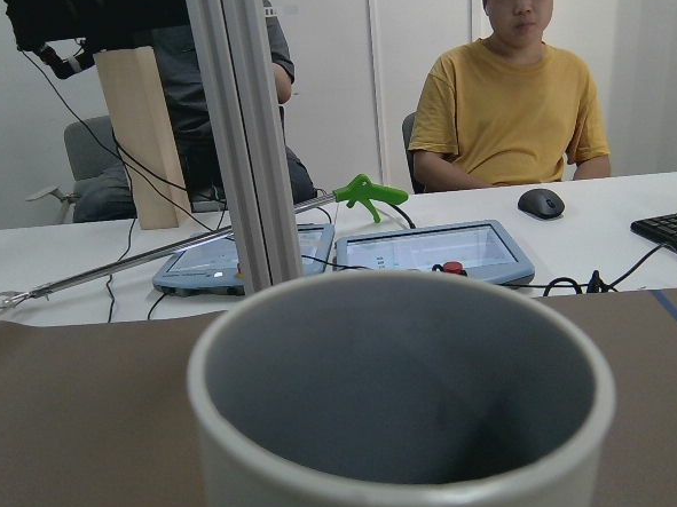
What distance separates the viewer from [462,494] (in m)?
0.08

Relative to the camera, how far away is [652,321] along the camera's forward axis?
0.52m

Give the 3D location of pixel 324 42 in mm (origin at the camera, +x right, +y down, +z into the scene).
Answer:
(-59, -906, 2261)

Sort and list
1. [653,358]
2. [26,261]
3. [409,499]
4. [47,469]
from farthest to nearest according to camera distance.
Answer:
[26,261]
[653,358]
[47,469]
[409,499]

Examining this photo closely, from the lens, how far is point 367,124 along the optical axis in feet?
7.86

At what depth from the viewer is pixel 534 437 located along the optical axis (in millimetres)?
126

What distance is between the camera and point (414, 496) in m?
0.08

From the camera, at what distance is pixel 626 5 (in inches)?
84.39

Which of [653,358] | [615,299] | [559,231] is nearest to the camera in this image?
[653,358]

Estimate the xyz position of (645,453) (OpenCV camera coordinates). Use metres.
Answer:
(0.216, 0.141, 0.375)

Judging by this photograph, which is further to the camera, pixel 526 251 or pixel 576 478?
pixel 526 251

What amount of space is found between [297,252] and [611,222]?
2.308 feet

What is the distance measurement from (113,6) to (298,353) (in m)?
1.12

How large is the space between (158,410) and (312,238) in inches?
21.96

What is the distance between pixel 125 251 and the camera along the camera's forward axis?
3.689 ft

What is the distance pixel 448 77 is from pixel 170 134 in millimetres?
769

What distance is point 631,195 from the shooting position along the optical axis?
3.618ft

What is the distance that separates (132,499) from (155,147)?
0.92 m

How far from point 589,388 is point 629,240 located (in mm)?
922

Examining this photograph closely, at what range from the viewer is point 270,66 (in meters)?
0.49

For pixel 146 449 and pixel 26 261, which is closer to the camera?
pixel 146 449

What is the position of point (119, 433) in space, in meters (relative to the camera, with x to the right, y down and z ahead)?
(-0.186, 0.153, 0.452)

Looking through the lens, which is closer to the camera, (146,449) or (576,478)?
(576,478)
